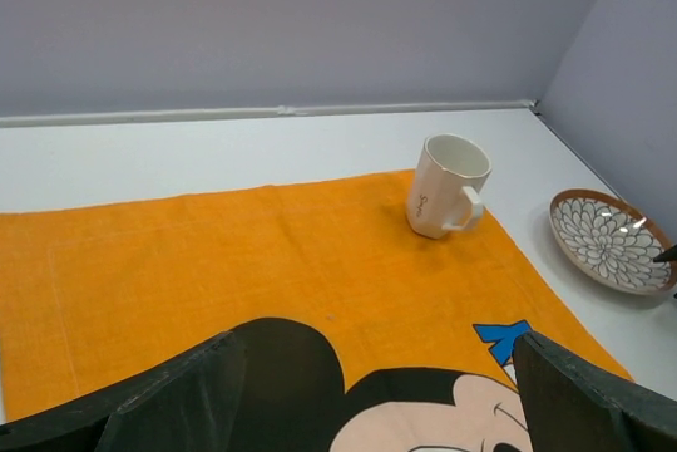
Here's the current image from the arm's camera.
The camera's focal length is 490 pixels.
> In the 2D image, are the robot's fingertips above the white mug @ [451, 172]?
no
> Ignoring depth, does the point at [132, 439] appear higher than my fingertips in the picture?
no
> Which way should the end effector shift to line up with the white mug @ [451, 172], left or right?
right
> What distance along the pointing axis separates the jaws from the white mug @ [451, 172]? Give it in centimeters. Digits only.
35.6
